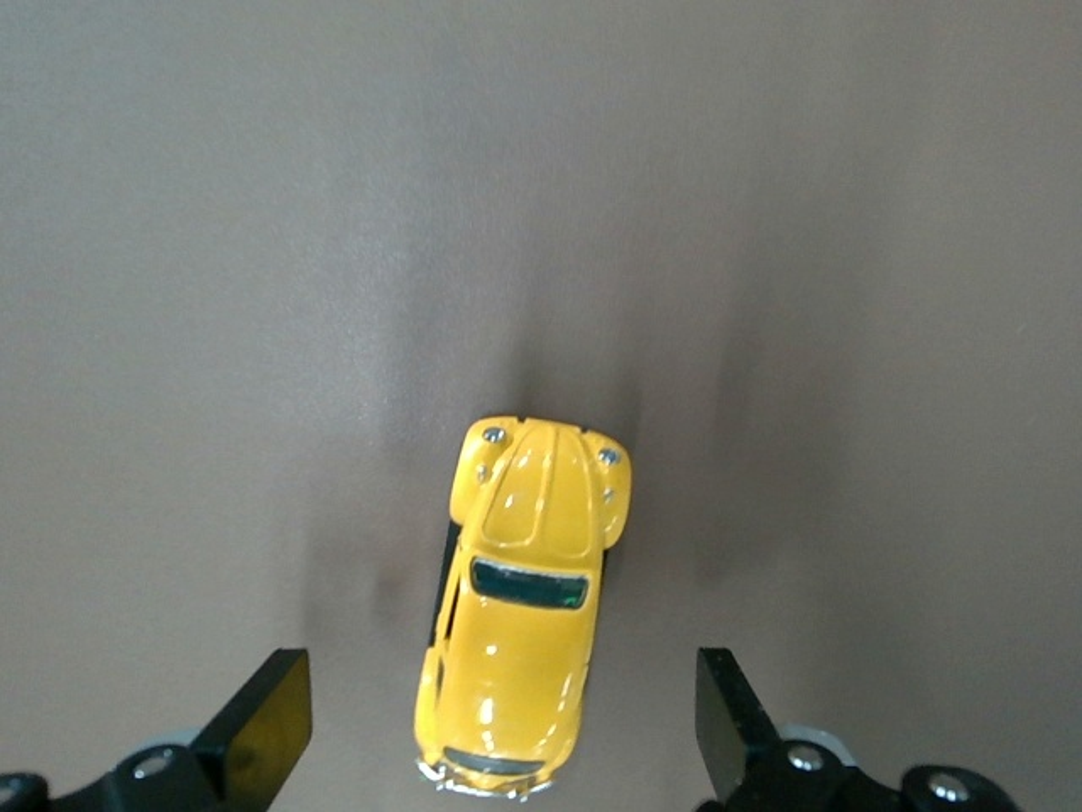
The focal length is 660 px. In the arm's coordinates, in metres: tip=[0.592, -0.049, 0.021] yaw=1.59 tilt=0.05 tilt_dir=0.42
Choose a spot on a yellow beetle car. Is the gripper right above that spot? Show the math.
Yellow beetle car: pixel (523, 626)
Spot straight below the gripper: (505, 661)
Offset right in the image ≈ 0.004 m
Offset up in the image ≈ 0.009 m
Image right, in the arm's axes = (cos(yaw), sin(yaw)) = (cos(1.59), sin(1.59)) = (-0.019, 1.000)
Image up, in the arm's axes = (-sin(yaw), cos(yaw)) = (-1.000, -0.019)
Move = offset right * image right + offset up * image up = 0.004 * (-0.019, 1.000) + 0.009 * (-1.000, -0.019) = (-0.009, 0.004) m
Goal = tip + move = (0.592, -0.049) + (-0.009, 0.004) = (0.583, -0.045) m
Distance to move = sqrt((-0.009)^2 + 0.004^2) = 0.010 m
Lined up (within 0.02 m)? 0.010 < 0.02, so yes
